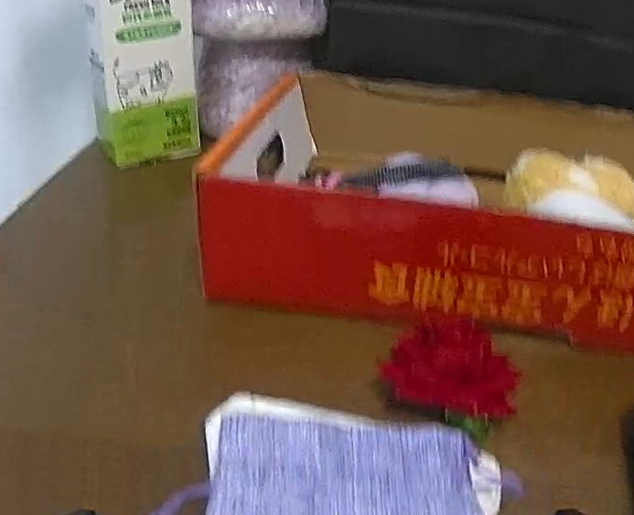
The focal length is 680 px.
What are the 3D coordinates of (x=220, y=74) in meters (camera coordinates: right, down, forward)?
(-0.079, -0.152, 0.544)

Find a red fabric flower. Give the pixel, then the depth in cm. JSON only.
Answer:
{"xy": [450, 375], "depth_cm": 25.9}

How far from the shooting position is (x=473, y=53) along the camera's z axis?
19.87 inches

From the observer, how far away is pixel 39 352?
30.8cm

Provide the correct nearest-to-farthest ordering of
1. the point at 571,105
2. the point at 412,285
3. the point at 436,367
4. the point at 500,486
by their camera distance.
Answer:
the point at 500,486, the point at 436,367, the point at 412,285, the point at 571,105

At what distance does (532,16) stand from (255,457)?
415 millimetres

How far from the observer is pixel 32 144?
0.707 metres

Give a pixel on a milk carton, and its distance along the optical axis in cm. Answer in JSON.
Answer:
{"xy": [144, 23], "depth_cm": 47.8}

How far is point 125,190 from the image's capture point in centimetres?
47.8

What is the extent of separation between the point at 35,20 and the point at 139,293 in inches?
17.25

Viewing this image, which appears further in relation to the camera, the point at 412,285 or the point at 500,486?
the point at 412,285

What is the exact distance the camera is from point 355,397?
0.934ft

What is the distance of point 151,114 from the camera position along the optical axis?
1.683 ft

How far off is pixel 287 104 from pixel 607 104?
25.1 centimetres

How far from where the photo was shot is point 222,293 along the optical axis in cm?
34.2

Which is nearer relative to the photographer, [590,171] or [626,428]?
[626,428]

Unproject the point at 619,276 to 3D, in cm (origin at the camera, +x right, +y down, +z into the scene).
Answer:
(14.0, 0.6, 29.5)

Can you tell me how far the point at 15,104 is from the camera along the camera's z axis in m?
0.687

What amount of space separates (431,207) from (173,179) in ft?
0.846

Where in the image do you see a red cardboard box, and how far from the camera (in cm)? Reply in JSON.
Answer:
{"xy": [514, 279], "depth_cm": 30.7}
